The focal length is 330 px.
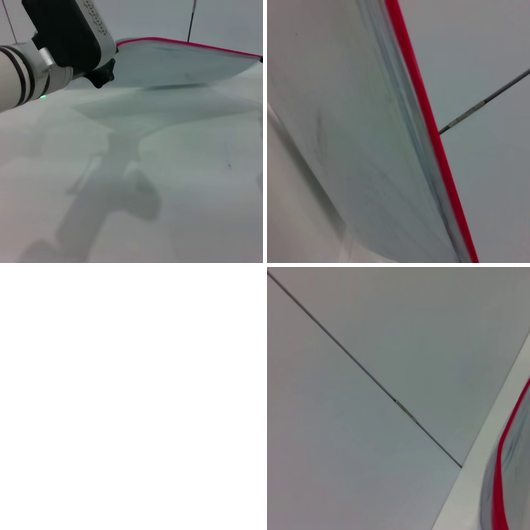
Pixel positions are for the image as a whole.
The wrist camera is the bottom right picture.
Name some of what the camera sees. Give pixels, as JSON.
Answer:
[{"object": "zipper", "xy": [499, 491]}]

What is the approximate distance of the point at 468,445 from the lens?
0.511 m

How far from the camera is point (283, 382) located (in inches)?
13.58

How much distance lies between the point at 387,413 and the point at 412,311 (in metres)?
0.141

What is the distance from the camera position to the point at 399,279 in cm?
43.0

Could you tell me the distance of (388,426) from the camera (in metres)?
0.422

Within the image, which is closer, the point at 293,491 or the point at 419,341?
the point at 293,491

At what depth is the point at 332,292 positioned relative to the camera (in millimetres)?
374

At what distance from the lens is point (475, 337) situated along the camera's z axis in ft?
1.714

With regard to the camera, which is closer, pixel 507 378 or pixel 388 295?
pixel 388 295

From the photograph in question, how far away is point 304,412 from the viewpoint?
35.8 centimetres

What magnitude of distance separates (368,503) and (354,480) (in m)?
0.034

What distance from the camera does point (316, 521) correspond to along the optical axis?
0.359 metres

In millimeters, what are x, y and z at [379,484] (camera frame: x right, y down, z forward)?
(-23, 106, 410)

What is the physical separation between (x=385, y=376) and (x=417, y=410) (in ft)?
0.225

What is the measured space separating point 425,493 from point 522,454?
0.138 metres

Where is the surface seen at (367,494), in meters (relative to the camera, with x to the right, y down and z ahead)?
(-0.036, 0.115, 0.399)

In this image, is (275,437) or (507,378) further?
(507,378)
